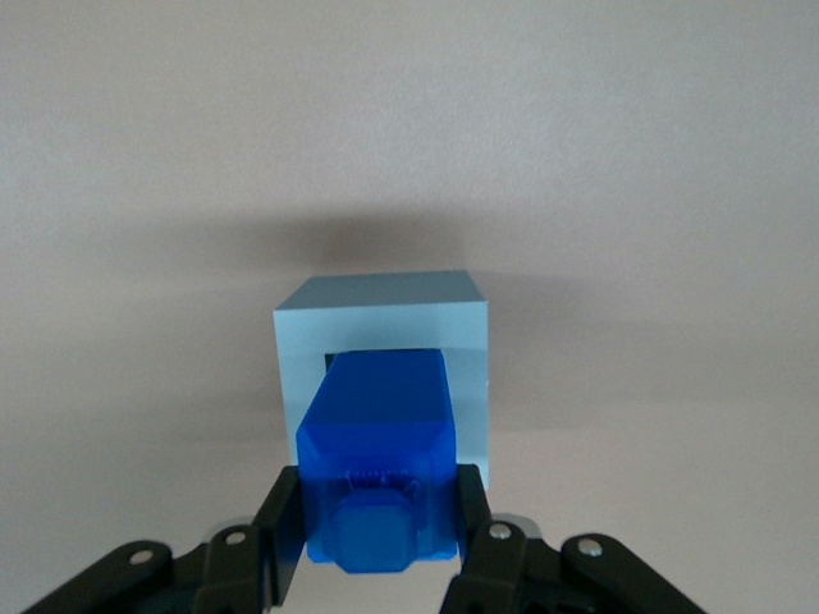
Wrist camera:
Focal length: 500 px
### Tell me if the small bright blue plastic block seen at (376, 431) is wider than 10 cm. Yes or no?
no

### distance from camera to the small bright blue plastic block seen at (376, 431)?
14.0 cm

